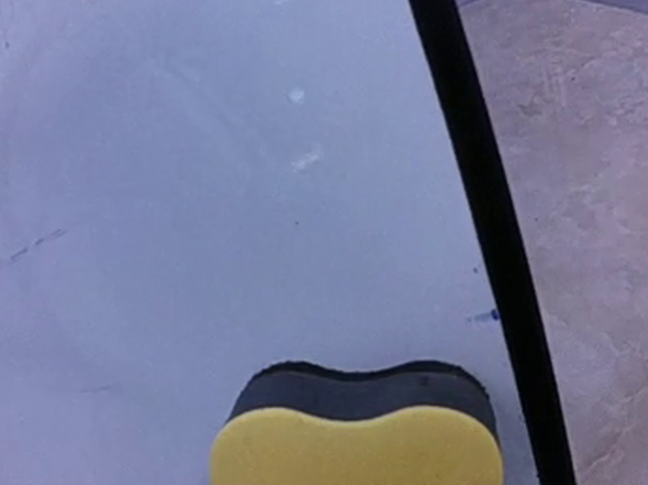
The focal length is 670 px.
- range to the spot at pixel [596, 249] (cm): 33.4
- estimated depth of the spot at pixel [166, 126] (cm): 9.4
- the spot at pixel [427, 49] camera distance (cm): 8.4
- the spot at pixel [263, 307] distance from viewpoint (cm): 10.0
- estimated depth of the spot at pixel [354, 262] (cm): 9.4
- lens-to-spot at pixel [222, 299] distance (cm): 10.1
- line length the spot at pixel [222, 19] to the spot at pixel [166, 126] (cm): 1.8
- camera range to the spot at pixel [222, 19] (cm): 8.8
